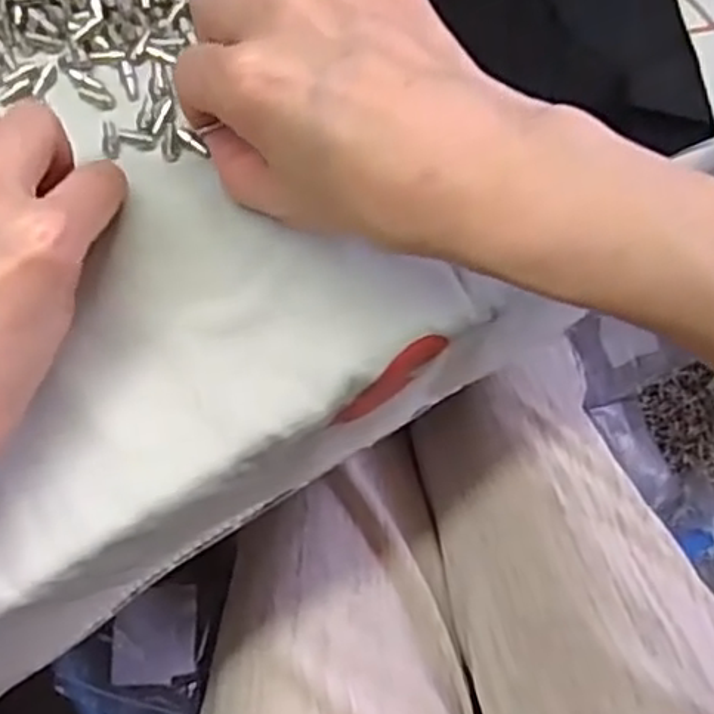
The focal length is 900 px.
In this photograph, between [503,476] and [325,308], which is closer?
[325,308]

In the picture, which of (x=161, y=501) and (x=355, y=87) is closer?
(x=355, y=87)

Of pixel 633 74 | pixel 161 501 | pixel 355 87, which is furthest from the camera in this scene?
pixel 633 74

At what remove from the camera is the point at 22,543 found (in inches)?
10.82

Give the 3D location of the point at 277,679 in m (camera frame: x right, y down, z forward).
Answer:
(-0.042, 0.166, 0.461)

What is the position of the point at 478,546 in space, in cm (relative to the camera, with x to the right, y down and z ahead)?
(6.4, 10.2, 49.4)

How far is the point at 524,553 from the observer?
1.565 ft

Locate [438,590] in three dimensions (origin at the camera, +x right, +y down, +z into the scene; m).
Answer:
(0.045, 0.132, 0.513)

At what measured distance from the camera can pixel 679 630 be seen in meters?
0.448

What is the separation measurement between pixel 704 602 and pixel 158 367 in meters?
0.321

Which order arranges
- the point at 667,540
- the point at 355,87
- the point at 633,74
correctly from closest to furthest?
the point at 355,87
the point at 633,74
the point at 667,540

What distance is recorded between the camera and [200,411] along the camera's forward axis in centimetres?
28.2

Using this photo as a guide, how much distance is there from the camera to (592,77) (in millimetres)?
310

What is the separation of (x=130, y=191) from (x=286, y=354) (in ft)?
0.265

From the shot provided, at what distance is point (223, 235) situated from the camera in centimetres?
30.0

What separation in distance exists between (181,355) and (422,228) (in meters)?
0.091

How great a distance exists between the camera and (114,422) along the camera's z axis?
28.1cm

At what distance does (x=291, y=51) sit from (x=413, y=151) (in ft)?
0.137

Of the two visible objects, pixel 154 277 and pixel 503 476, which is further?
pixel 503 476

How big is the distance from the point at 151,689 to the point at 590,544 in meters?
0.585

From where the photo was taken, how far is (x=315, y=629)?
1.554 ft

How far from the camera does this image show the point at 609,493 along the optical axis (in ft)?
1.595

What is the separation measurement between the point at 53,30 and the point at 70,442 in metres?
0.149
